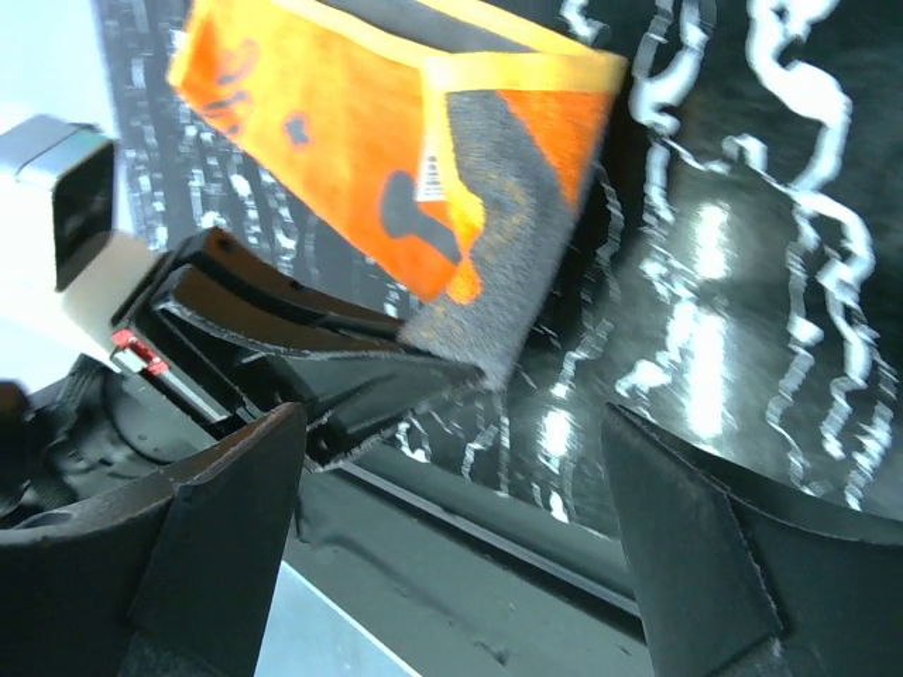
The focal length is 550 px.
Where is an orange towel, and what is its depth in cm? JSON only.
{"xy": [330, 90], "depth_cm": 31.6}
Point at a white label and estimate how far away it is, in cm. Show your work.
Location: (425, 179)
Endpoints: (430, 137), (430, 200)
Size in pixels = 200 - 137 = 63 px
Actual size: about 3.0 cm
Distance = focal length * actual size / size in pixels = 550 * 3.0 / 63 = 26.2 cm
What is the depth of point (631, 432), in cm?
12.3
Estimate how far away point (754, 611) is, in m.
0.073
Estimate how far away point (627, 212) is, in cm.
20.6
